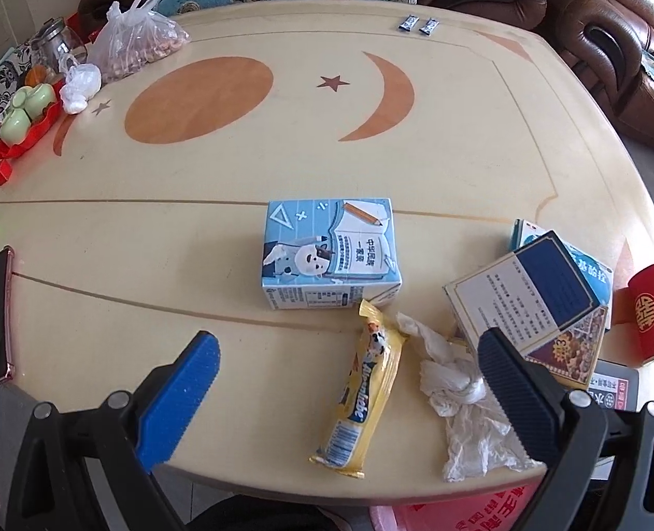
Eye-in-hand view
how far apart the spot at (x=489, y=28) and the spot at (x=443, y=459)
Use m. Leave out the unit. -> 0.719
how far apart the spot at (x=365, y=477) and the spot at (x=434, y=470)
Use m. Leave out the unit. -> 0.045
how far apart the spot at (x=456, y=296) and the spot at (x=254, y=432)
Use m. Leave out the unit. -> 0.156
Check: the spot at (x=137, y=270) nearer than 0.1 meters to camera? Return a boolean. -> False
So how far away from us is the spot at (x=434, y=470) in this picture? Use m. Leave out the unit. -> 0.170
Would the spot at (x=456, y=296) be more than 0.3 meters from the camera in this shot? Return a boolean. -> False
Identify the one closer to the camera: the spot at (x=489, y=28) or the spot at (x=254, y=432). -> spot at (x=254, y=432)
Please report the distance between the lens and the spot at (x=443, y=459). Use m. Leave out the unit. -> 0.173
